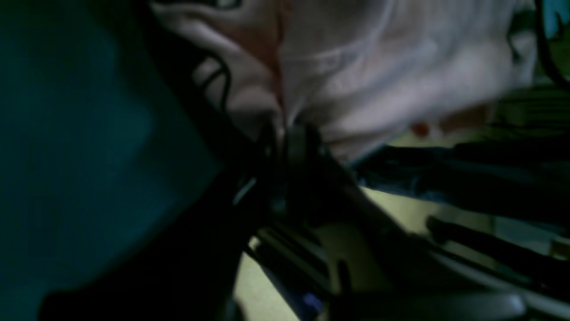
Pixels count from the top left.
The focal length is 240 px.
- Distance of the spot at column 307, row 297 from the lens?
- 25.1 cm.
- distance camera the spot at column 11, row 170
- 7.8 cm.
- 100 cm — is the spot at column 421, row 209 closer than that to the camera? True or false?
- False.
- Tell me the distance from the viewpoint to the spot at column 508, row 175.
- 68.9 cm.
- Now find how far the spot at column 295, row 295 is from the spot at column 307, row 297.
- 1.6 cm.
